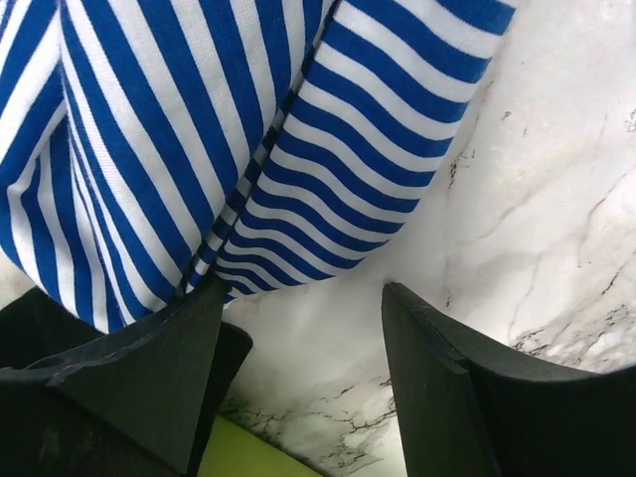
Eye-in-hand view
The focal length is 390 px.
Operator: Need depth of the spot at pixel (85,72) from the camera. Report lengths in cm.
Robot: Estimated at 8.2 centimeters.
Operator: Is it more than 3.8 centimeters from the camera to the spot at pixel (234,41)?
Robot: Yes
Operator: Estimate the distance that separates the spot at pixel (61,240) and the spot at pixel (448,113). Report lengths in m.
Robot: Looks like 0.126 meters.
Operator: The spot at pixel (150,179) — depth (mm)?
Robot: Maybe 97 millimeters.
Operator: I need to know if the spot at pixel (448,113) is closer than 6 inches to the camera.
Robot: Yes
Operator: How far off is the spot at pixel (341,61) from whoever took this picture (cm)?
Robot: The spot at pixel (341,61) sits about 9.8 centimeters away.
